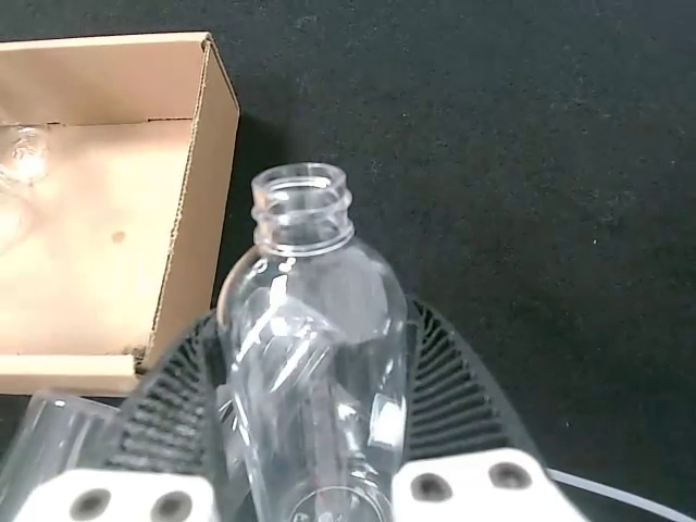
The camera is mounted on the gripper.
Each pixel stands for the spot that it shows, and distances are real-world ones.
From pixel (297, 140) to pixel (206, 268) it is 83 millimetres.
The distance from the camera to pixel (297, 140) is 248 millimetres.
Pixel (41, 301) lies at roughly 227 millimetres from the camera.
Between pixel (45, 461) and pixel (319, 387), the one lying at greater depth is pixel (45, 461).
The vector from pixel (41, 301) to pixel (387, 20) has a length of 228 millimetres.
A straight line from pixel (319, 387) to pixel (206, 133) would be 137 millimetres long.
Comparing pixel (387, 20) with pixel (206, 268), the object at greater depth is pixel (387, 20).
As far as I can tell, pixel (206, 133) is 209 millimetres from the camera.
